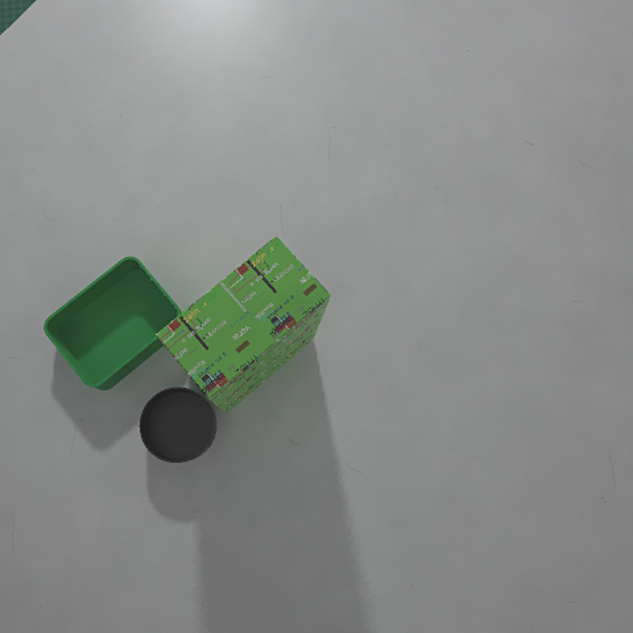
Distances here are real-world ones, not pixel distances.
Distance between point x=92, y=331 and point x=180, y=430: 12 cm
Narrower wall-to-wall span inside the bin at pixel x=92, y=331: 7 cm
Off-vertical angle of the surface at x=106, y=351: 90°
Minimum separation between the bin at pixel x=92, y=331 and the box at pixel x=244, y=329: 3 cm
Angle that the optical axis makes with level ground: 77°
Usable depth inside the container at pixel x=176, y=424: 3 cm
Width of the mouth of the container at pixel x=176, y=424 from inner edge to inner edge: 6 cm
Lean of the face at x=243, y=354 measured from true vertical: 90°
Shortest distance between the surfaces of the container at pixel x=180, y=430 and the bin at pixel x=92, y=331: 4 cm
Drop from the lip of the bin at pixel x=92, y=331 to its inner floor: 3 cm
